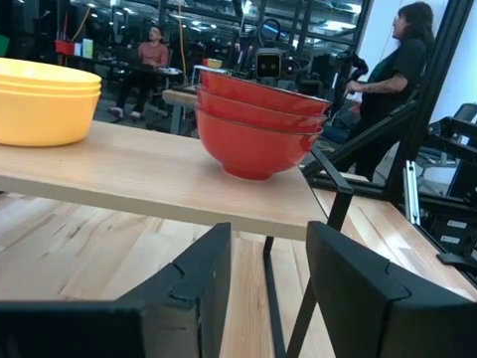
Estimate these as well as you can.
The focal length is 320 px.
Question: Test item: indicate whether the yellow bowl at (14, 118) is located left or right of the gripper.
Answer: left

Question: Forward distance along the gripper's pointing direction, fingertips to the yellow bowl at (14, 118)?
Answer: 15.3 cm

